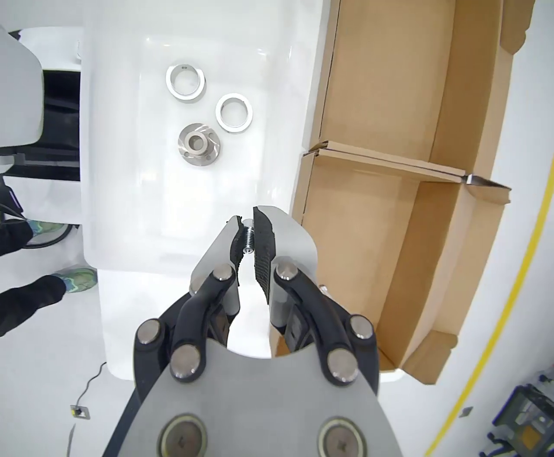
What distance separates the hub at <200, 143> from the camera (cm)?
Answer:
27.8
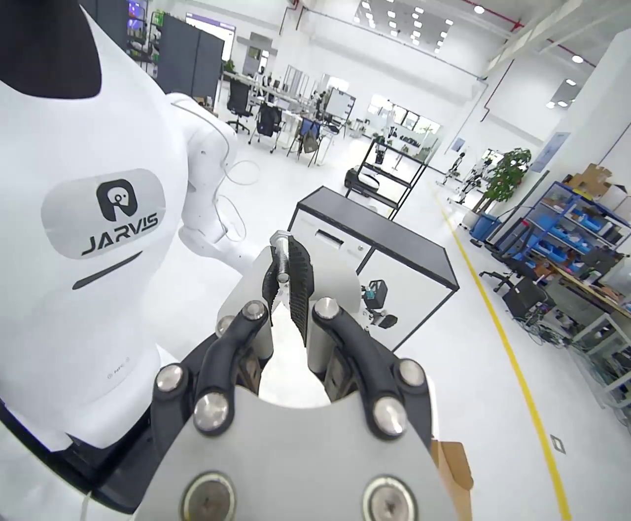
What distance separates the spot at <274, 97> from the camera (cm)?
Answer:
508.3
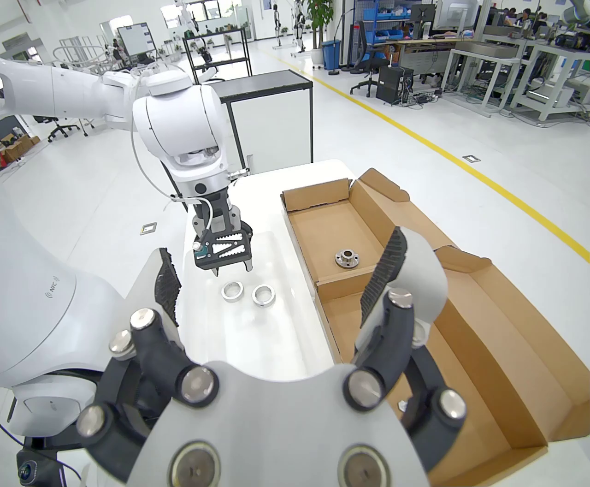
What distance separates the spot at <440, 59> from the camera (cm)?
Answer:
312.3
